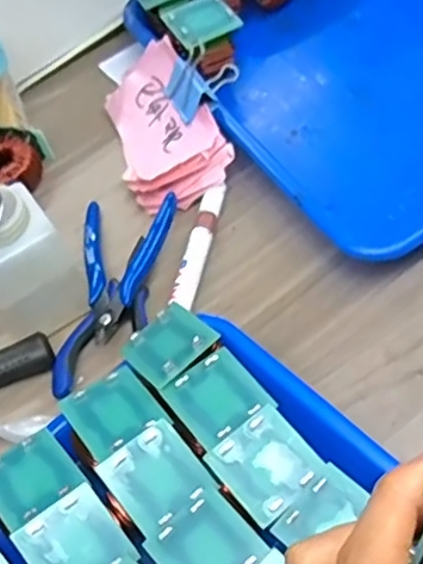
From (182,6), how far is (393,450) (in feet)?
1.220

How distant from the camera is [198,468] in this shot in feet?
1.071

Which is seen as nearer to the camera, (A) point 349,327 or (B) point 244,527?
(B) point 244,527

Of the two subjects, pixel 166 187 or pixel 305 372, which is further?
pixel 166 187

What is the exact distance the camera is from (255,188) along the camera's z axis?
1.624 feet

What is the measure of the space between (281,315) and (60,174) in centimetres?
21.3

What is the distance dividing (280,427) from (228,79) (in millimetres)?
284

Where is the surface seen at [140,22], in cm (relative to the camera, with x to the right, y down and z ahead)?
(-5.7, -20.0, 56.9)

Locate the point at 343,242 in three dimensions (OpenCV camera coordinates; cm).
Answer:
(8.2, -2.2, 42.4)

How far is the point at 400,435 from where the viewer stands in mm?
374

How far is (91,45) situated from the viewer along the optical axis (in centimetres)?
60.4

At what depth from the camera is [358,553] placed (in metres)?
0.154

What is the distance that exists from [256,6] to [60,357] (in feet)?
1.148

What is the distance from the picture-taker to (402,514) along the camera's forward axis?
159 mm

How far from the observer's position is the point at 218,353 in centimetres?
36.2

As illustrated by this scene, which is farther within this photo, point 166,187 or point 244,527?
point 166,187

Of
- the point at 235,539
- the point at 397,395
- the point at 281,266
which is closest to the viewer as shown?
the point at 235,539

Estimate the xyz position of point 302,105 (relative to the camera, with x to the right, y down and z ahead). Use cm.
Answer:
(6.9, -13.0, 53.9)

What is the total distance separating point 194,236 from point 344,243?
100mm

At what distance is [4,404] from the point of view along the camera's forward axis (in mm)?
412

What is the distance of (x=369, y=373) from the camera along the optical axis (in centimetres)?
39.9

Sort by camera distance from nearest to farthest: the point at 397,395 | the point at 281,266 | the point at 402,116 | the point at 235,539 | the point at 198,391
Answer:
1. the point at 235,539
2. the point at 198,391
3. the point at 397,395
4. the point at 281,266
5. the point at 402,116
